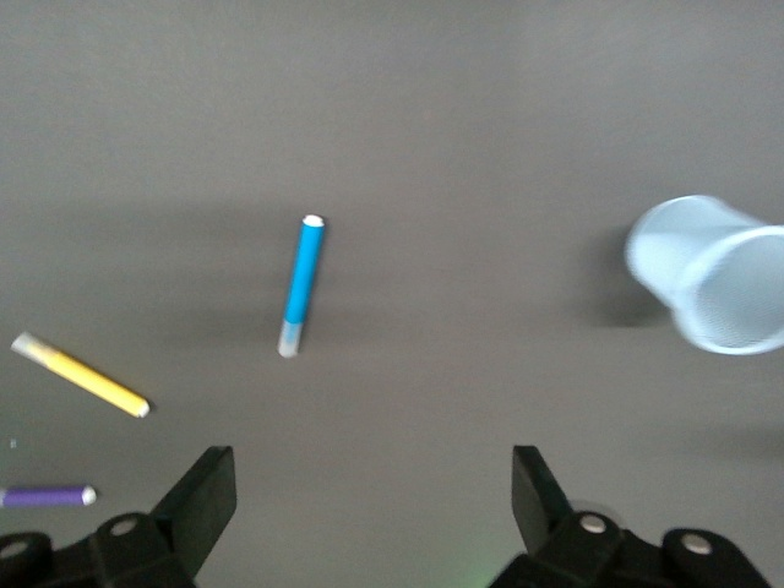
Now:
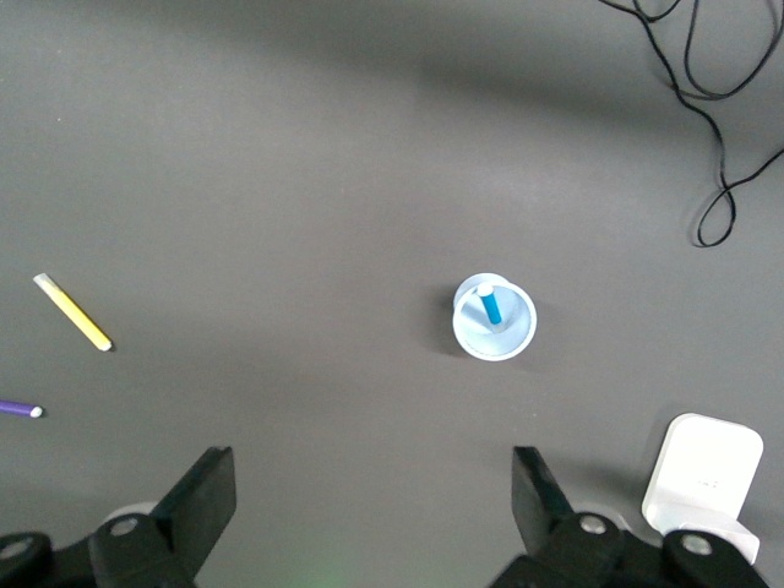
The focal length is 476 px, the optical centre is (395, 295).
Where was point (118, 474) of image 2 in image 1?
hidden
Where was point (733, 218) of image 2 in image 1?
out of view
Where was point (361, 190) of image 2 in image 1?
[460, 104]
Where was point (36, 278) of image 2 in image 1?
[15, 344]
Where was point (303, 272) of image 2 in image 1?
[390, 255]
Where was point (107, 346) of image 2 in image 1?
[143, 408]
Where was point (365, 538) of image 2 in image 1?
hidden
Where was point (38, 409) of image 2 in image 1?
[90, 490]
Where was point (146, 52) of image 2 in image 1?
out of view
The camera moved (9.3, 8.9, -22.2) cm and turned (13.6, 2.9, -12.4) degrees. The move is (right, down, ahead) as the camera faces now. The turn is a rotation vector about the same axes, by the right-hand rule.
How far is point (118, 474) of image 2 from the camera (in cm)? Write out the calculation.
In image 1: hidden, so can't triangulate
Estimated depth ~ 67.7 cm
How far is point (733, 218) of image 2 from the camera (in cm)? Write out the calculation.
In image 1: out of view, so can't triangulate
Estimated depth ~ 58.4 cm
